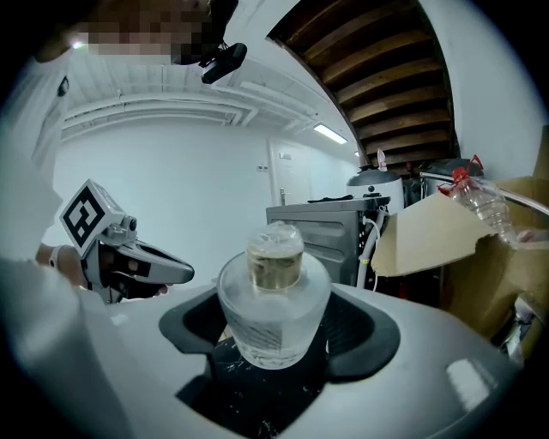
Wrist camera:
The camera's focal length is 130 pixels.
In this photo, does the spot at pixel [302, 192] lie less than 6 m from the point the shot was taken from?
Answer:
Yes
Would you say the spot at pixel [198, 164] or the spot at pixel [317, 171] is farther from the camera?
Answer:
The spot at pixel [317, 171] lies farther out.
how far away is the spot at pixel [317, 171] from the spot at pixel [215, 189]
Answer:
2.44 m
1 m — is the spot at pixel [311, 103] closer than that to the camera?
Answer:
No
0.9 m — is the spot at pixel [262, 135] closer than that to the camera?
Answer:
No
